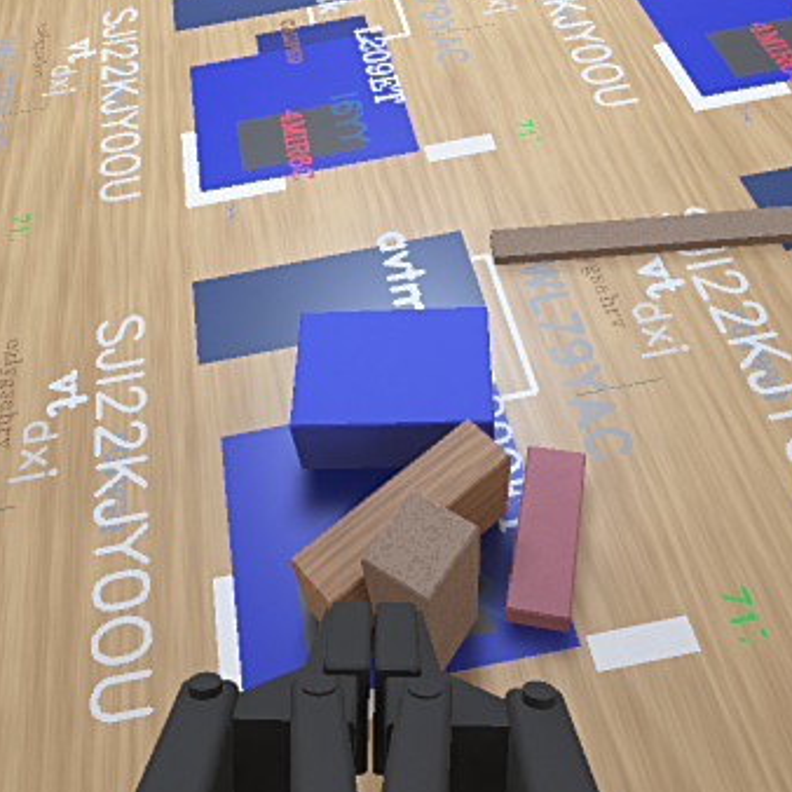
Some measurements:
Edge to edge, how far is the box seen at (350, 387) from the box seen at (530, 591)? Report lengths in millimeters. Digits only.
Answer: 12
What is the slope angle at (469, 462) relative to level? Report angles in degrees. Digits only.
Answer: 0
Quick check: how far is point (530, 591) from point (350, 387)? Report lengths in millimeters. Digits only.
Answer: 95
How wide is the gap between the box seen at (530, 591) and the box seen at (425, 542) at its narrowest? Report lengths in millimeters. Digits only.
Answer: 9
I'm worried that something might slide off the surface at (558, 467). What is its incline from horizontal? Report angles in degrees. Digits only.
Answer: 0
